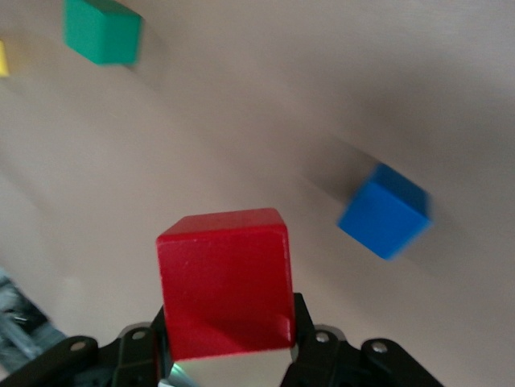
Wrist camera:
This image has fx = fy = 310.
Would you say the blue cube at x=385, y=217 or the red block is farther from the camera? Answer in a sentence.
In this photo, of the blue cube at x=385, y=217 and the red block, the more distant one is the blue cube.
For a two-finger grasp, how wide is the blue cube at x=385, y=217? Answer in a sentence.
To grasp the blue cube at x=385, y=217, the gripper must open about 5.3cm.
